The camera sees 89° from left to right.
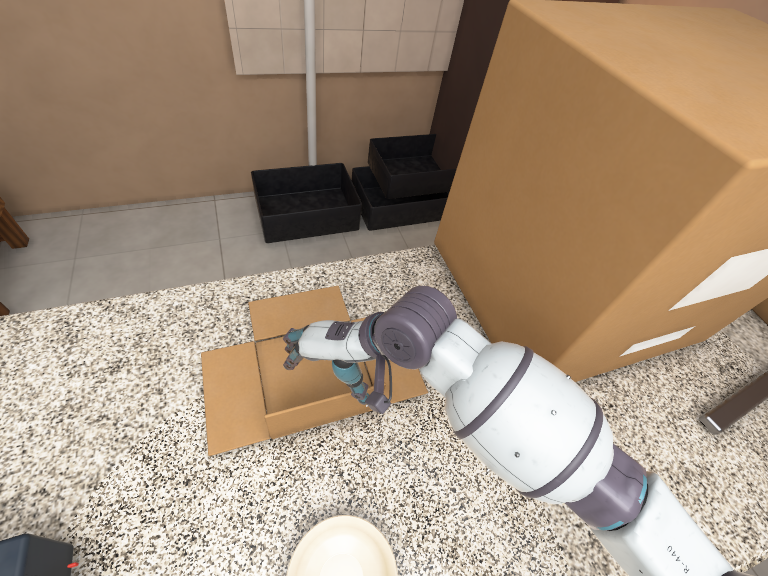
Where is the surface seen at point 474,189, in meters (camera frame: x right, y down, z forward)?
(0.206, -0.224, 0.888)

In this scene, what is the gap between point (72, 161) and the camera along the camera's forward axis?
2.201 metres

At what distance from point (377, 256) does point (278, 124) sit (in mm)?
1753

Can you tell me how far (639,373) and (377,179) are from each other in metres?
2.012

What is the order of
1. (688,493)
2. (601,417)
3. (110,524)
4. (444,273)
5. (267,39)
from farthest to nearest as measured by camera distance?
(267,39) → (444,273) → (688,493) → (110,524) → (601,417)

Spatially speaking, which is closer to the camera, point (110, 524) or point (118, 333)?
point (110, 524)

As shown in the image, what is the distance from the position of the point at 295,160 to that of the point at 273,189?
0.248 meters

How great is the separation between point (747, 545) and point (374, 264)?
3.125 ft

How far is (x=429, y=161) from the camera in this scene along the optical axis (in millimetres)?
2830

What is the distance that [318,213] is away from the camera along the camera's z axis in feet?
7.833

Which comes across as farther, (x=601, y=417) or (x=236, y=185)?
(x=236, y=185)

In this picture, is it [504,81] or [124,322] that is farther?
[124,322]

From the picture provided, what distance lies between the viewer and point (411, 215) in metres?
2.642

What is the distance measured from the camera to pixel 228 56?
205.7 centimetres

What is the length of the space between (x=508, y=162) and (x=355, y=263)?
18.49 inches

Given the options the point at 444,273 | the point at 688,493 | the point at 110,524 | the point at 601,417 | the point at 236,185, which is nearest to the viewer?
the point at 601,417

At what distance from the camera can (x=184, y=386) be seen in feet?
2.590

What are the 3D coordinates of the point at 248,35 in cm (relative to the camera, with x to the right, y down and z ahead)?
(-68.5, -127.6, 197.6)

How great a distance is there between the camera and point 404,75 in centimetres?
245.0

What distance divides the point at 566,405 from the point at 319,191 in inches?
102.99

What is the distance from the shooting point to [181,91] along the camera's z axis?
2111 millimetres

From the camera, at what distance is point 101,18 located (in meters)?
1.778

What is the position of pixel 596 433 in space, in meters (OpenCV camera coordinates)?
(0.218, 0.149, 0.401)
